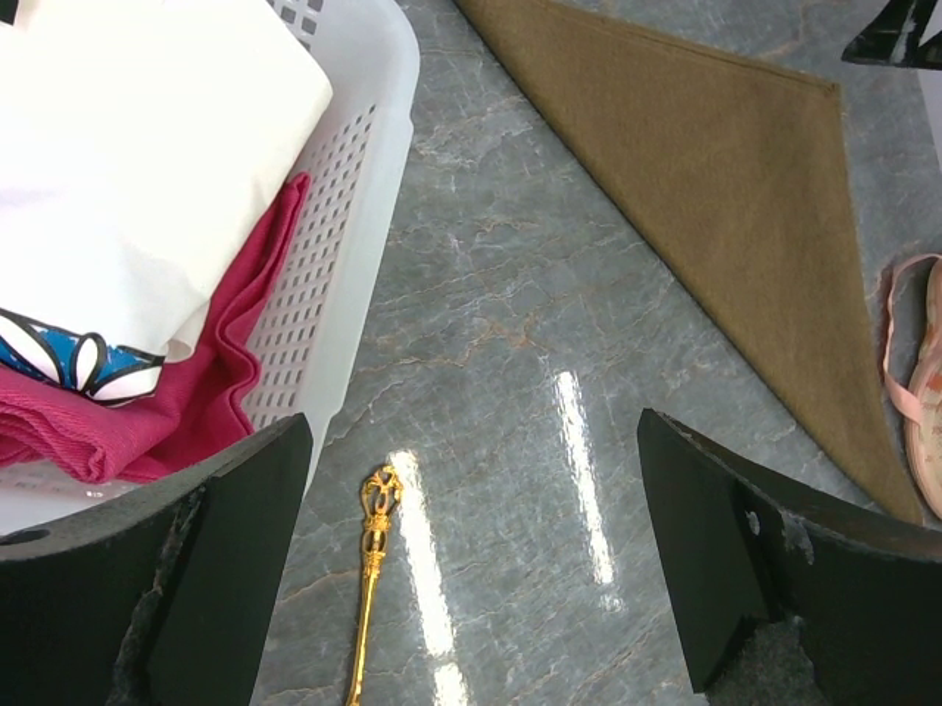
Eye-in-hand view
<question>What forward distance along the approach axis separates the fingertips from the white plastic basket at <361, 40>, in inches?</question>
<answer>approximately 8.4 in</answer>
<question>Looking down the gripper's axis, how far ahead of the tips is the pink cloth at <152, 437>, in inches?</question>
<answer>approximately 1.8 in</answer>
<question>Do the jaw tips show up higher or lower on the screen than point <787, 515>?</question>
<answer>higher</answer>
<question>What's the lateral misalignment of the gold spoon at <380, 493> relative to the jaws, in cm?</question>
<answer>left: 5.7 cm</answer>
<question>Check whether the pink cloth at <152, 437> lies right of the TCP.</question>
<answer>no</answer>
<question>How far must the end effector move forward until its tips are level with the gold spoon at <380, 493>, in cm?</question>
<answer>approximately 7.5 cm</answer>
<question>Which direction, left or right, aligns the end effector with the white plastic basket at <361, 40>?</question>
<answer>left</answer>
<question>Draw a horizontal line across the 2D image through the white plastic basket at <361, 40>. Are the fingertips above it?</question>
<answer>no</answer>
